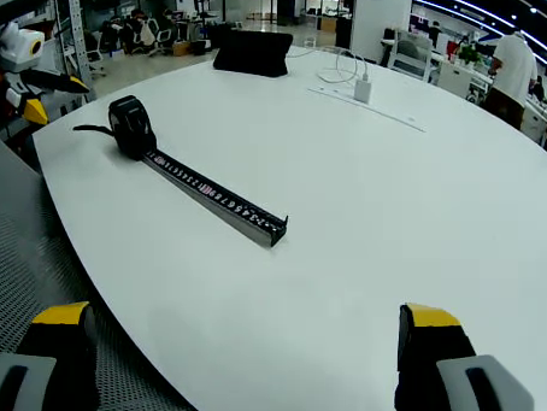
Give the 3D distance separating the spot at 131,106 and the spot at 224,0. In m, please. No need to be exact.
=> 6.23 metres
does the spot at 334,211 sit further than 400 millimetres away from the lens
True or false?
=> False
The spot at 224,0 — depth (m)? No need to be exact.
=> 4.45 metres
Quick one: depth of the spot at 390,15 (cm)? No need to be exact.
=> 409 centimetres
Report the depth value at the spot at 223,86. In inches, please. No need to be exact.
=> 23 inches
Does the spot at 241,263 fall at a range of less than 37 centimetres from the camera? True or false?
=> True
